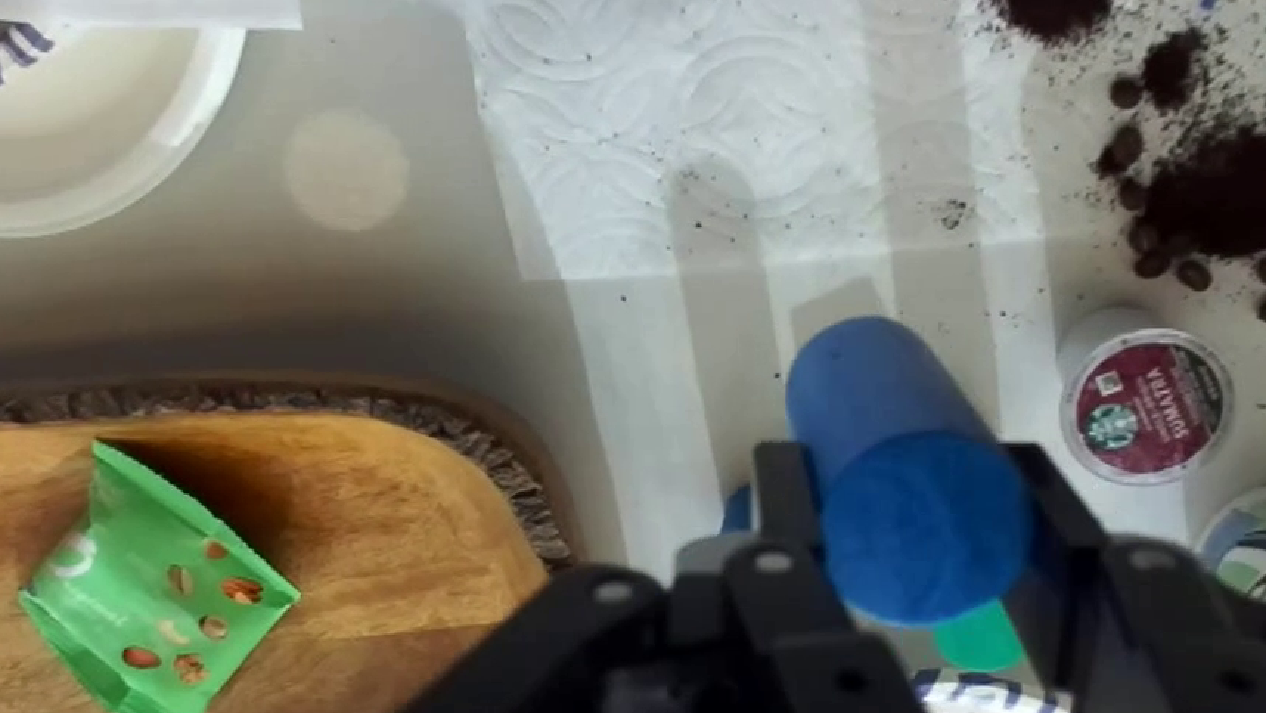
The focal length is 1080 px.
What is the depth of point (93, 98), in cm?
36.1
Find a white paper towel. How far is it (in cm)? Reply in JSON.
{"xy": [706, 70], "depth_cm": 34.0}
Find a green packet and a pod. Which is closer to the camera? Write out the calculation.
Green packet: pixel (167, 600), depth: about 40.0 cm
Pod: pixel (1148, 406), depth: about 31.4 cm
Compare the depths: 31.4 < 40.0
Answer: pod
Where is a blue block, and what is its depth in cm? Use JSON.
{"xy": [912, 496], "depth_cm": 15.4}
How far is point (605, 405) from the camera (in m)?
0.39
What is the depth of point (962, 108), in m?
0.33
